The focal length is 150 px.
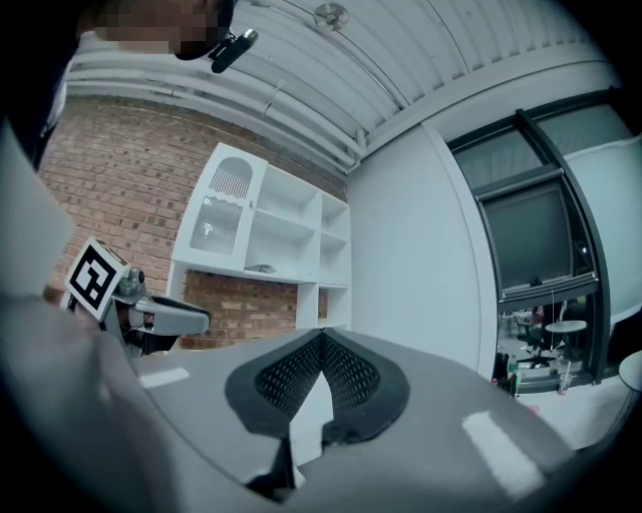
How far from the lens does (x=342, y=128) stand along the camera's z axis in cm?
138.6

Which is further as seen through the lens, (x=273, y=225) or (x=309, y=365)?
(x=273, y=225)

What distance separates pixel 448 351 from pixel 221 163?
1.60 meters

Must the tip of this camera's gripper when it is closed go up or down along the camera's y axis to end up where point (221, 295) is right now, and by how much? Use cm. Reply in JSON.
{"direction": "down", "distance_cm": 18.7}

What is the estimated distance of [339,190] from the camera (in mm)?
1633

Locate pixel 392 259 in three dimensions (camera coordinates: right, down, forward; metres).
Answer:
(0.525, 0.041, 1.092)

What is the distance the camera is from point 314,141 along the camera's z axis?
1.19 meters

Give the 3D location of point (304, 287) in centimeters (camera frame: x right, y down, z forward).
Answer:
(-12.1, 21.1, 93.9)

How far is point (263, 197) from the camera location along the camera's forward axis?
972mm

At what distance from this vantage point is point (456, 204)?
0.78 m

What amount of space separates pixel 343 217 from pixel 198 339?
126.2 centimetres

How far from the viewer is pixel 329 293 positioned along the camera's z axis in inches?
44.15

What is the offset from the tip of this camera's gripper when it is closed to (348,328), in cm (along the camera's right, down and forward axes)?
(17.2, 44.0, 82.9)

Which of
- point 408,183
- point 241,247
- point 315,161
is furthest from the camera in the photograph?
point 315,161

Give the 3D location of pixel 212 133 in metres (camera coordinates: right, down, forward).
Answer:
(-0.883, -0.953, 0.848)

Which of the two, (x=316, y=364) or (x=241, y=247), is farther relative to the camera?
(x=241, y=247)

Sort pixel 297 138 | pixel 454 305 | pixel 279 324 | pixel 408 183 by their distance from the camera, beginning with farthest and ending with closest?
pixel 297 138
pixel 408 183
pixel 279 324
pixel 454 305

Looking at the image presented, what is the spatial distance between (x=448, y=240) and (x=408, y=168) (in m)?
0.72

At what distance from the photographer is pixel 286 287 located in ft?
3.39

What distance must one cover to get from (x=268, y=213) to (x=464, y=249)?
45.10 inches

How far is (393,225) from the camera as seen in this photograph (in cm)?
113.6

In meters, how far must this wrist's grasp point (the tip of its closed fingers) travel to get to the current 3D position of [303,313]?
0.85

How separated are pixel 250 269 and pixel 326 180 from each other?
1250 mm

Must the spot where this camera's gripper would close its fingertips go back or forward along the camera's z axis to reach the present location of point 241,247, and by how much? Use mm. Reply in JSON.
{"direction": "forward", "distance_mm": 504}

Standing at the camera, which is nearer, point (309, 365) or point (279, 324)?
point (309, 365)

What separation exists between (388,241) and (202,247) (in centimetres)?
120.5

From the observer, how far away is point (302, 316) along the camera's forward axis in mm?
894
